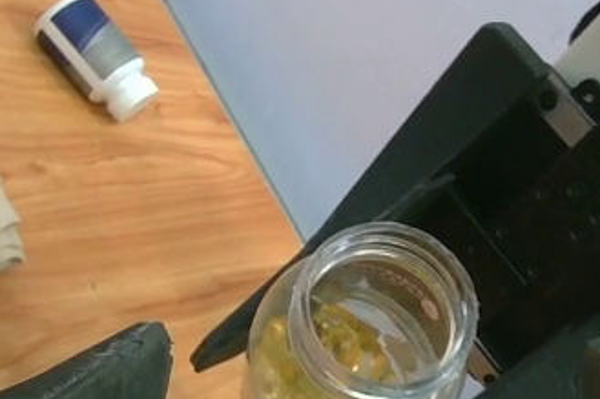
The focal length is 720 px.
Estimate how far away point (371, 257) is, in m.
0.142
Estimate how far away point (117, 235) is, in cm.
48.9
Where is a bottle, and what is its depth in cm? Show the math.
Pixel: (79, 37)
Opposite edges: (69, 79), (123, 35)
Apparent size = sqrt((123 - 69)^2 + (79 - 35)^2) = 70 px
True size ≈ 5.1 cm
Depth = focal length * true size / apparent size = 720 * 5.1 / 70 = 52.5 cm
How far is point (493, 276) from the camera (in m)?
0.218
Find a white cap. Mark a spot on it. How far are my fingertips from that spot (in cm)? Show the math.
Where the fingertips would meet: pixel (372, 352), depth ≈ 14.9 cm
White cap: pixel (135, 92), depth ≈ 53.0 cm
Forward = object depth - fingertip depth = 53.0 - 14.9 = 38.1 cm
Right of the fingertips ≈ -17.9 cm
Down from the fingertips ≈ -14.7 cm
Total distance = sqrt(forward^2 + right^2 + down^2) = sqrt(38.1^2 + (-17.9)^2 + (-14.7)^2) = 44.6 cm
